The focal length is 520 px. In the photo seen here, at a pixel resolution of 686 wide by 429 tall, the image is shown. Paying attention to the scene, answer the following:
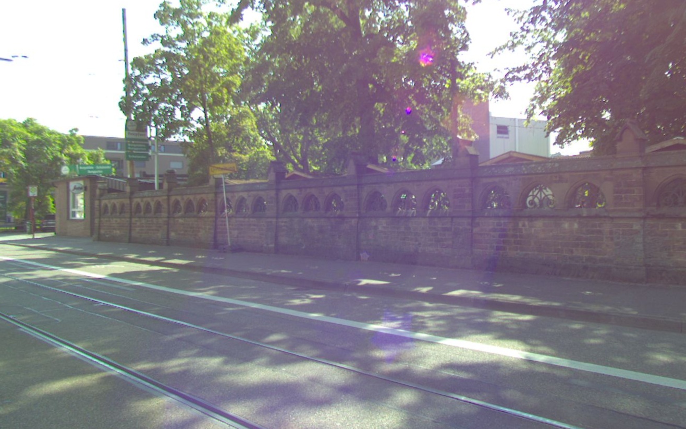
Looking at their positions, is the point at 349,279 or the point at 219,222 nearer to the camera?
the point at 349,279

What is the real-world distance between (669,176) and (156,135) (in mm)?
20561

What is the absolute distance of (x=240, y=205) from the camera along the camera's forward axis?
1803cm

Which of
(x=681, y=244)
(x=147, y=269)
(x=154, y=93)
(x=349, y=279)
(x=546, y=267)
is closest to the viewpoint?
(x=681, y=244)

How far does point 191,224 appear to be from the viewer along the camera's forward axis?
20057mm

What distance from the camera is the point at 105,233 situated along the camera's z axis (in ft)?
84.5

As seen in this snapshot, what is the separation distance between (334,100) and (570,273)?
12831 mm

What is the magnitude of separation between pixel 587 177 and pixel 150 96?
1745cm

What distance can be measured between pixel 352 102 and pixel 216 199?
691cm

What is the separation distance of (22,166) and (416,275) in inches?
1507

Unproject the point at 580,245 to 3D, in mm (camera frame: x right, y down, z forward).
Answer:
(4552, 563, 9701)

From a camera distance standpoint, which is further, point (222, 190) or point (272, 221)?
point (222, 190)

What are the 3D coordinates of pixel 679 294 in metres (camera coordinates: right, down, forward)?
(5.27, 1.21, 7.89)

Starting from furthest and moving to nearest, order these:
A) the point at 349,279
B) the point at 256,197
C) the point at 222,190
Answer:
the point at 222,190
the point at 256,197
the point at 349,279

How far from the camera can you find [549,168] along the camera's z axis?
10.2 m

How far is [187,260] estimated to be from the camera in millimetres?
16857

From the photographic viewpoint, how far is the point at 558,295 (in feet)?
27.6

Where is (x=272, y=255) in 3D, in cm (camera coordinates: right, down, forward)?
(-215, 124, 1624)

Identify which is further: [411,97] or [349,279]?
[411,97]

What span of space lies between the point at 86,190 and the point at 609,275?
28.9 metres

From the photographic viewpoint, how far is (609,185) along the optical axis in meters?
9.35

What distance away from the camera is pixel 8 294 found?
405 inches

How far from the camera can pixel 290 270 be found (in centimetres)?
1339
